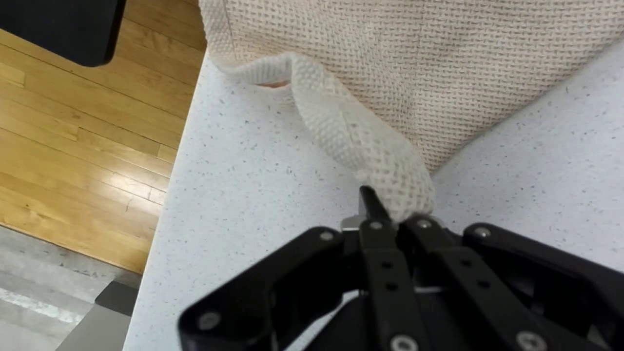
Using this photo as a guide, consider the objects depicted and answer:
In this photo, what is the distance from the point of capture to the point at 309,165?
0.306 meters

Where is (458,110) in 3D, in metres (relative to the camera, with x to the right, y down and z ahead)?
(0.106, -0.045, 0.262)

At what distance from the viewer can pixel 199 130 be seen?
0.301 metres

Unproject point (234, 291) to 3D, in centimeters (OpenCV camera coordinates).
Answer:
(-2.1, 3.1, 9.3)

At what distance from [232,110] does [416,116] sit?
0.147 m

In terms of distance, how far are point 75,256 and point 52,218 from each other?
182 millimetres

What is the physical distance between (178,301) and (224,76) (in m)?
0.241

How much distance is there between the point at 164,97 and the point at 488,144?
3.644 ft

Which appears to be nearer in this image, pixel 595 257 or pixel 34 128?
pixel 595 257

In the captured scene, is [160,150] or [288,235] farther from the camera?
[160,150]

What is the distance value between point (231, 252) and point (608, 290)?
0.991ft

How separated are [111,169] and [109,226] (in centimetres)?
24.9

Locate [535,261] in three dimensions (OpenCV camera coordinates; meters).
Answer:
(0.066, 0.027, 0.107)

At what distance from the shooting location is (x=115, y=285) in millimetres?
1454

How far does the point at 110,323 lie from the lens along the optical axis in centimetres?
130.5

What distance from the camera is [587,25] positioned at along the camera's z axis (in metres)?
0.236

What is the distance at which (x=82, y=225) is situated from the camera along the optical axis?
54.60 inches

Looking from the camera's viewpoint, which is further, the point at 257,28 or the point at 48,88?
the point at 48,88

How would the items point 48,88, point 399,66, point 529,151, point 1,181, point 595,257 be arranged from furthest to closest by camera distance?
point 1,181, point 48,88, point 595,257, point 529,151, point 399,66

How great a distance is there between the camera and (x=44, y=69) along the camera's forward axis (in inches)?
45.65

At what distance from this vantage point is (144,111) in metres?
1.195

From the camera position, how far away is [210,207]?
1.078ft

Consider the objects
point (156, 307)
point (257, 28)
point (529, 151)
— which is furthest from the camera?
point (156, 307)
